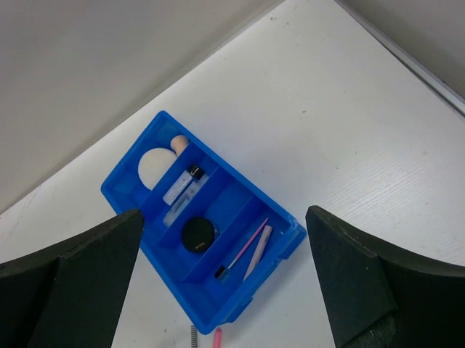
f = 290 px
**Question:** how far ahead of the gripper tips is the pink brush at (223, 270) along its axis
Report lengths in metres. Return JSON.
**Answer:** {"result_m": 0.102}

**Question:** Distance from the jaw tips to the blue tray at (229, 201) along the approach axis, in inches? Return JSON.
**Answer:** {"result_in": 8.2}

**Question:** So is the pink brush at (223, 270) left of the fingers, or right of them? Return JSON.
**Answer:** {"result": "left"}

